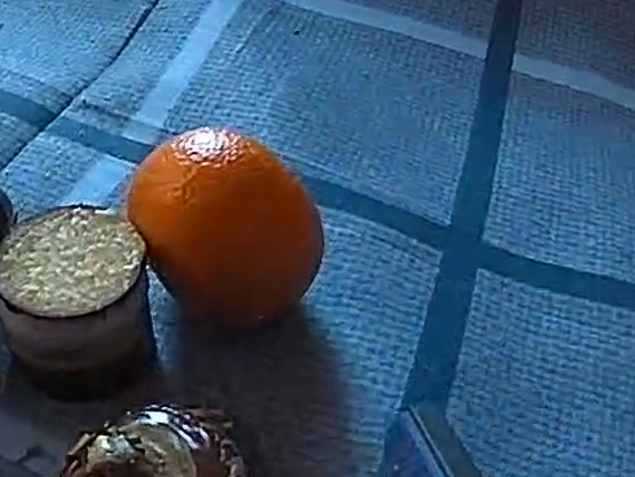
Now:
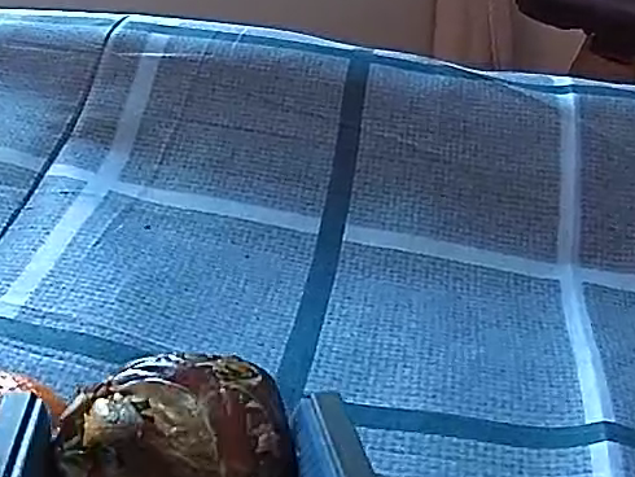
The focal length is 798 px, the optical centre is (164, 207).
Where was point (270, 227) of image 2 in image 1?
[432, 46]
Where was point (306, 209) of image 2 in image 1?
[472, 30]
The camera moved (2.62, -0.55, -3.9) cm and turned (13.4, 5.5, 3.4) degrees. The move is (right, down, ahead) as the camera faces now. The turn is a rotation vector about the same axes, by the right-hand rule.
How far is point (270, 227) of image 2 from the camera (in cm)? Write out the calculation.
In image 1: (432, 46)
Lens distortion: too large to triangulate
Depth ≈ 33.6 cm
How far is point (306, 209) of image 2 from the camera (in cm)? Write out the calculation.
In image 1: (472, 30)
Lens distortion: too large to triangulate
Depth ≈ 34.1 cm
